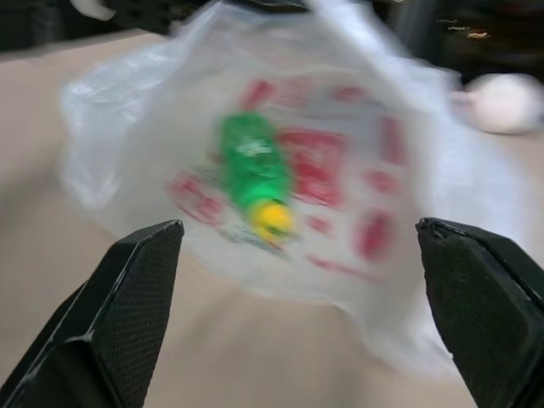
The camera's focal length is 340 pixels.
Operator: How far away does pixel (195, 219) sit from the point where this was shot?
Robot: 27.5 centimetres
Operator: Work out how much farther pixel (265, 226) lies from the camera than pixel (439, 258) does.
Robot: 17.2 centimetres
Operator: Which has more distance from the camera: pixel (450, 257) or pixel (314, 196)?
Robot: pixel (314, 196)
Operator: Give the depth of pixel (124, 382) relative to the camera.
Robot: 6.3 centimetres
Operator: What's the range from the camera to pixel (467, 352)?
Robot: 7.5 centimetres
